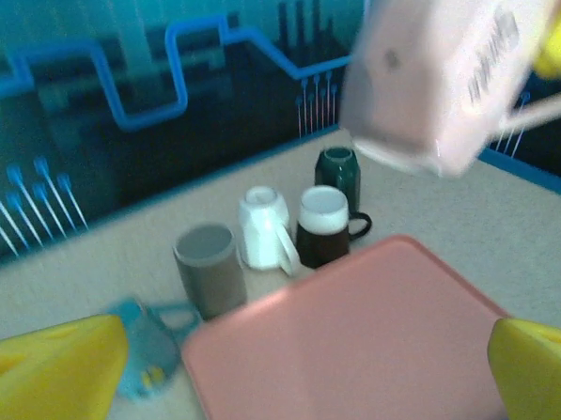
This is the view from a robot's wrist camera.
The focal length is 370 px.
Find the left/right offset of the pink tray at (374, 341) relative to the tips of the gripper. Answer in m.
Maybe 0.086 m right.
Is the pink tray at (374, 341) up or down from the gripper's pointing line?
In gripper coordinates, pointing straight at the pink tray at (374, 341) requires the gripper to move down.
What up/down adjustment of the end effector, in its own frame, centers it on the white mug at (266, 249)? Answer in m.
The TCP, moving up or down in the gripper frame to center on the white mug at (266, 249), needs to go 0.226 m down.
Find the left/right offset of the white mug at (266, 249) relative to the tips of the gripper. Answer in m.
Maybe 0.057 m left.
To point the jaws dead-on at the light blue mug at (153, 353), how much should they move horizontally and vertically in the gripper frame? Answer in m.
It's 0.162 m left and 0.248 m down in the gripper's frame.
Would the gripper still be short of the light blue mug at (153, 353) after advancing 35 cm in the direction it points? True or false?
False.
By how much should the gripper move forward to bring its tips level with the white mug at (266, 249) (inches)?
14.5 in or so.
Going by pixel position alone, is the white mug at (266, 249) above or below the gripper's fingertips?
In the image, the white mug at (266, 249) is above the gripper's fingertips.
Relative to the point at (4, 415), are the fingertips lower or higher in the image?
In the image, the fingertips appear higher than the point at (4, 415).
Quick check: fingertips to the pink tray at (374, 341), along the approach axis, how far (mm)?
Around 261 mm to go.
